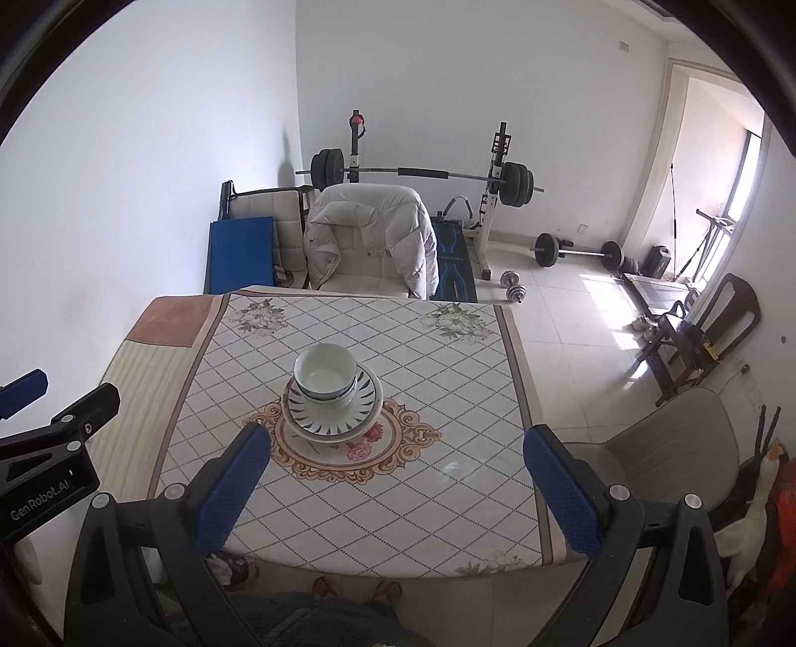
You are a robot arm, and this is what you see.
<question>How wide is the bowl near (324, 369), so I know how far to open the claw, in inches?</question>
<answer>4.6 inches</answer>
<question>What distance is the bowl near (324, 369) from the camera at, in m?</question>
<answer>0.589 metres</answer>
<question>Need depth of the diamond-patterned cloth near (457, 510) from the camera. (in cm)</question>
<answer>48.7 centimetres</answer>
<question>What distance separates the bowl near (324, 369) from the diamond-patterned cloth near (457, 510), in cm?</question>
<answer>37.0 centimetres</answer>
